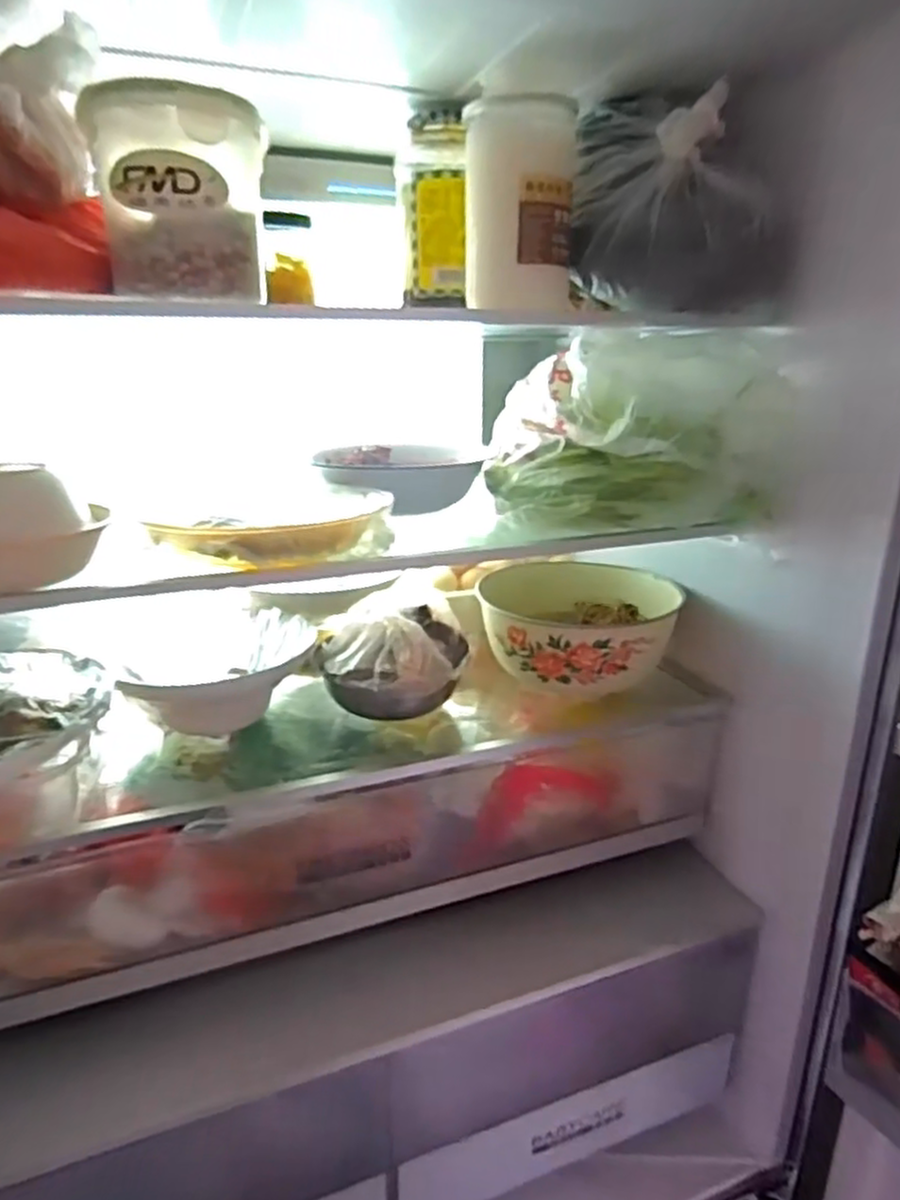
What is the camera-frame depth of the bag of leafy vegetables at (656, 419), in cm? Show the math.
Edges: (490, 433), (789, 423)
Physical span parallel to the image plane ≈ 25.0 cm
Apparent span = √((789 − 490)² + (433 − 423)²) = 299 px
Focal length ≈ 730 px
Depth = focal length × physical span ÷ apparent span = 730 × 25.0 ÷ 299 = 61.0 cm
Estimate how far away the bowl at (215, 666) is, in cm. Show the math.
Edges: (120, 662), (308, 658)
Physical span parallel to the image plane ≈ 16.8 cm
Apparent span = √((308 − 120)² + (662 − 658)²) = 188 px
Depth = focal length × physical span ÷ apparent span = 730 × 16.8 ÷ 188 = 65.2 cm
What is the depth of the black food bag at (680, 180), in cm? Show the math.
Edges: (718, 78), (716, 313)
Physical span parallel to the image plane ≈ 18.3 cm
Apparent span = √((718 − 716)² + (313 − 78)²) = 235 px
Depth = focal length × physical span ÷ apparent span = 730 × 18.3 ÷ 235 = 56.8 cm
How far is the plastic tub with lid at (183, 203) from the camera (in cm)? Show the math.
Edges: (168, 79), (168, 296)
Physical span parallel to the image plane ≈ 13.5 cm
Apparent span = 296 − 79 = 217 px
Depth = focal length × physical span ÷ apparent span = 730 × 13.5 ÷ 217 = 45.4 cm
